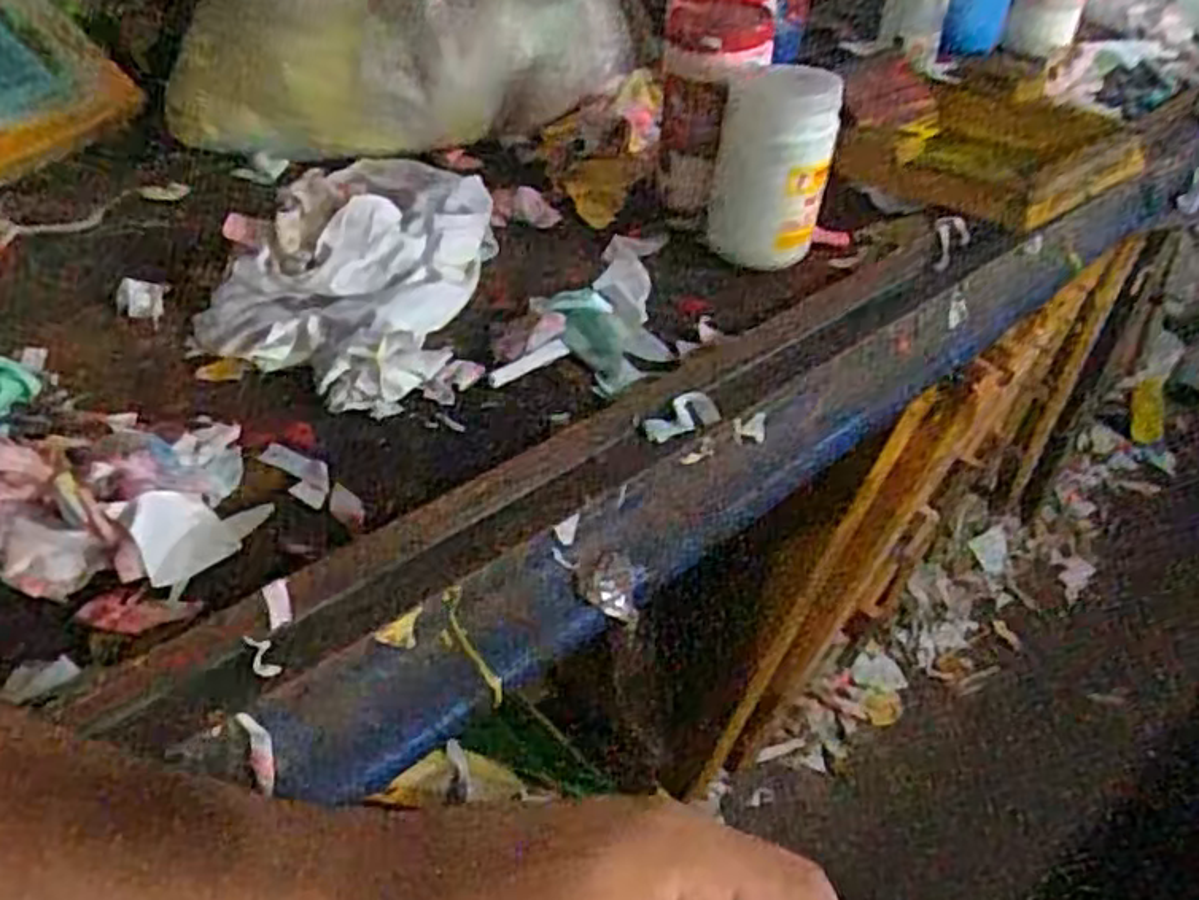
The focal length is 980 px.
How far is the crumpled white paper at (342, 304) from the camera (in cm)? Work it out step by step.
Endpoints: (433, 166), (328, 409)
Real size ≈ 22.5 cm
Apparent size = sqrt((433 - 328)^2 + (409 - 166)^2) = 265 px
Depth = focal length * real size / apparent size = 980 * 22.5 / 265 = 83.2 cm
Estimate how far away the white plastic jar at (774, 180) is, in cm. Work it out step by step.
Endpoints: (792, 65), (753, 270)
Real size ≈ 18.4 cm
Apparent size = sqrt((792 - 753)^2 + (270 - 65)^2) = 209 px
Depth = focal length * real size / apparent size = 980 * 18.4 / 209 = 86.3 cm
